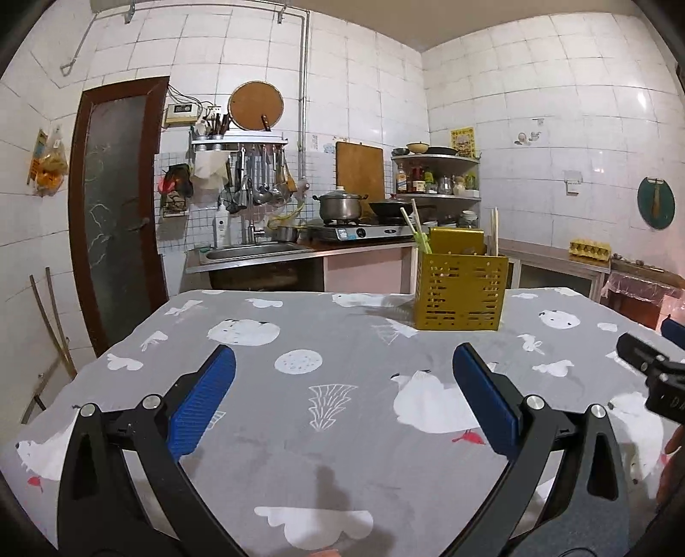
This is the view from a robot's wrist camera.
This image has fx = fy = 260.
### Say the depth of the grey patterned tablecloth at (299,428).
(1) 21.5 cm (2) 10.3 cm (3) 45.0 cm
1

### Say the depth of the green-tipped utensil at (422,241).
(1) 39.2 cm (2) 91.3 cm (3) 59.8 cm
1

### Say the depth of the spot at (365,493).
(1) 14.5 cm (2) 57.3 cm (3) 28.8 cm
1

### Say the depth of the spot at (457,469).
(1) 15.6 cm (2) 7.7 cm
1

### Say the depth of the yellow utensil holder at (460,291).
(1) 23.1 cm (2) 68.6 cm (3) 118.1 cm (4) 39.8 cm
4

